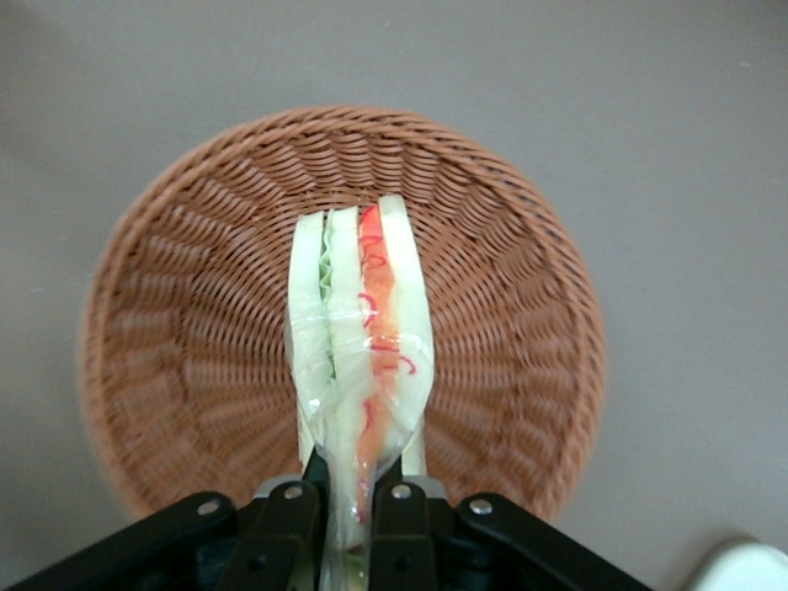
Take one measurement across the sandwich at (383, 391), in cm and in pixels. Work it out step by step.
Real span ≈ 4.1 cm
Endpoints: (297, 401), (431, 386)
Span in pixels = √((431 − 297)² + (401 − 386)²) = 135 px
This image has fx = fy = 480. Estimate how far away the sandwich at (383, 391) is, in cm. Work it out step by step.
Depth = focal length × real span ÷ span in pixels = 480 × 4.1 ÷ 135 = 14.6 cm
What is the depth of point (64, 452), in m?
0.32
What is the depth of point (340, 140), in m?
0.26
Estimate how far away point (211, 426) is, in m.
0.31
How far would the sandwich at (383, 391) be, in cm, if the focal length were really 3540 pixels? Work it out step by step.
Depth = focal length × real span ÷ span in pixels = 3540 × 4.1 ÷ 135 = 107.5 cm
